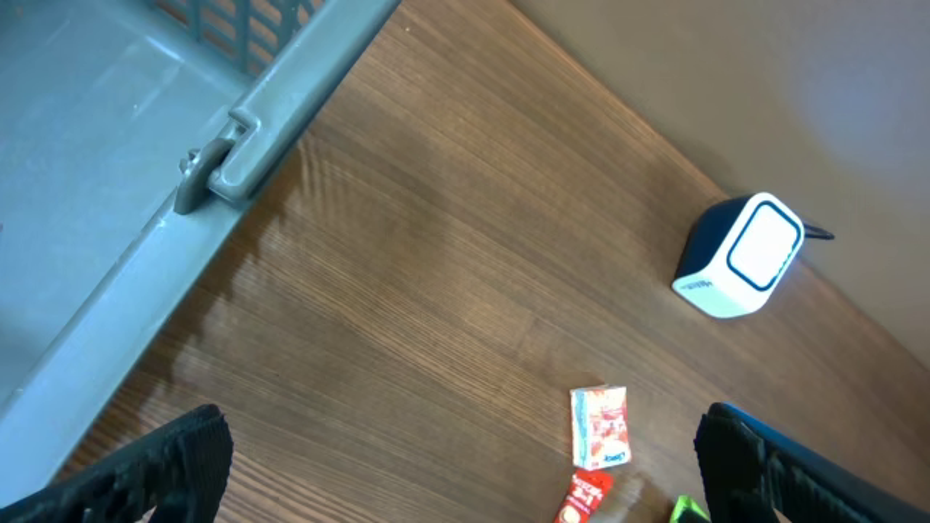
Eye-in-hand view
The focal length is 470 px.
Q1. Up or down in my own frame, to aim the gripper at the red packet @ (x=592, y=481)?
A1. Go down.

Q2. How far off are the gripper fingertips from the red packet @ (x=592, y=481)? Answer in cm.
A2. About 41.3 centimetres from the red packet @ (x=592, y=481).

